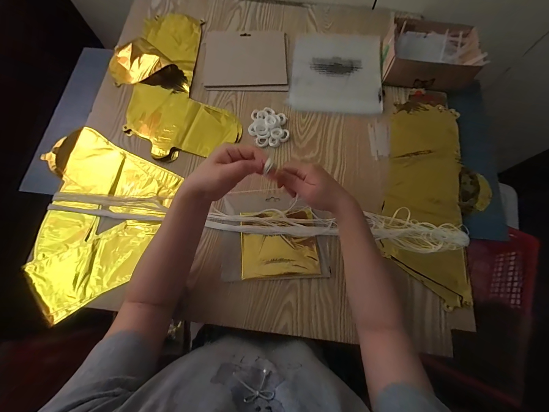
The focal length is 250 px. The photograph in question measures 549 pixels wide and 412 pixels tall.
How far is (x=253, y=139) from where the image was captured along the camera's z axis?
527 mm

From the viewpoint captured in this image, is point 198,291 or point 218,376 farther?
point 198,291

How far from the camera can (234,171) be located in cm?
30.7

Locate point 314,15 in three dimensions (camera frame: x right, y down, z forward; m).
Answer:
(0.108, -0.506, 0.654)

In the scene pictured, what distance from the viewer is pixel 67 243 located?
46.2cm

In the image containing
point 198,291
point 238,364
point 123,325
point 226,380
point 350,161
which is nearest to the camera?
point 226,380

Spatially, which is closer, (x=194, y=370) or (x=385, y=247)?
(x=194, y=370)

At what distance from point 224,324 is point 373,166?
41.8cm

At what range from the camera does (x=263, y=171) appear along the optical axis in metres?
0.316

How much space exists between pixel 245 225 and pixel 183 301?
0.172 metres

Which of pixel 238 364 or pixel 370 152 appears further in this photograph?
pixel 370 152

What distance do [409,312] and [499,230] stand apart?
271mm

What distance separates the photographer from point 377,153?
524 millimetres

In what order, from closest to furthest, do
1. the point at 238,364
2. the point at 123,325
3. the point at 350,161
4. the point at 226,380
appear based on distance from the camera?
the point at 226,380 < the point at 238,364 < the point at 123,325 < the point at 350,161

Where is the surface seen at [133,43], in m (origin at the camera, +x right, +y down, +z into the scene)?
(-0.340, -0.391, 0.593)

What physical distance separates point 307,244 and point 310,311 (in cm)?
11.7

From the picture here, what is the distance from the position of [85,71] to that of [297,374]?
80.6 centimetres

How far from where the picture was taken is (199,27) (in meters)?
0.635

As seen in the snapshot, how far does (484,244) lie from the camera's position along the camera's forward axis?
2.877 feet

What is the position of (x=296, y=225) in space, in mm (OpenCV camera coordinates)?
(42, 36, 467)

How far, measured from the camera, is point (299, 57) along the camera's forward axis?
0.598 metres

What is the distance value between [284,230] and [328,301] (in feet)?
0.480

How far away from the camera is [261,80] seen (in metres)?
0.589
